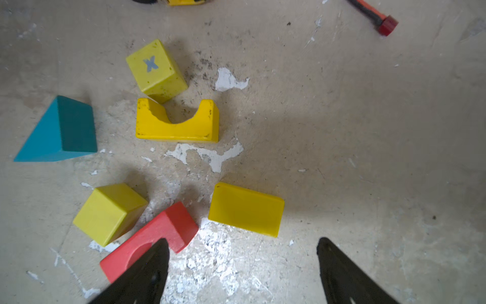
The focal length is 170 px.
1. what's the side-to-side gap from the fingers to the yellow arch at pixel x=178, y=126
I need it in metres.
0.05 m left or so.
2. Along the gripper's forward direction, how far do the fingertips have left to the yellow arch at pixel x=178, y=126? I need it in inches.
2 in forward.
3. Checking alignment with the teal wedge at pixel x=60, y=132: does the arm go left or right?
It's left for the teal wedge at pixel x=60, y=132.
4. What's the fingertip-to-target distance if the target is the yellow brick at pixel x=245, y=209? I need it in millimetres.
44 mm.
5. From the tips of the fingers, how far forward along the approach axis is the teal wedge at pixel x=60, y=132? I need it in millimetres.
Around 60 mm forward.
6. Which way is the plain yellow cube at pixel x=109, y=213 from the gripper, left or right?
Left, judging by the image.
